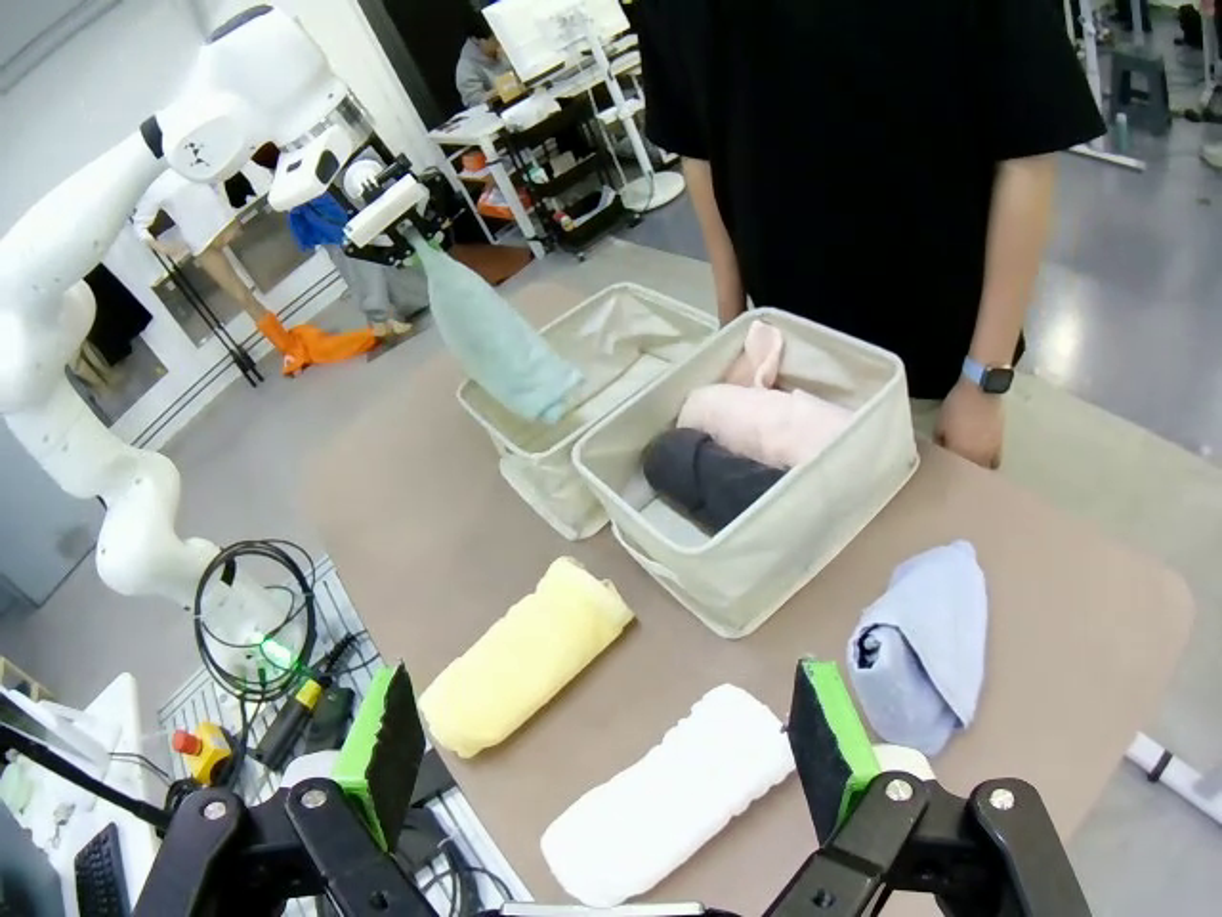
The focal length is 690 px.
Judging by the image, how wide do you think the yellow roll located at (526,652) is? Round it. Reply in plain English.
Roughly 9 cm.
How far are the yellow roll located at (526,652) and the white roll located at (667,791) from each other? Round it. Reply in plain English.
~20 cm
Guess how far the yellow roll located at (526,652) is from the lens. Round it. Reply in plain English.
That's 63 cm.
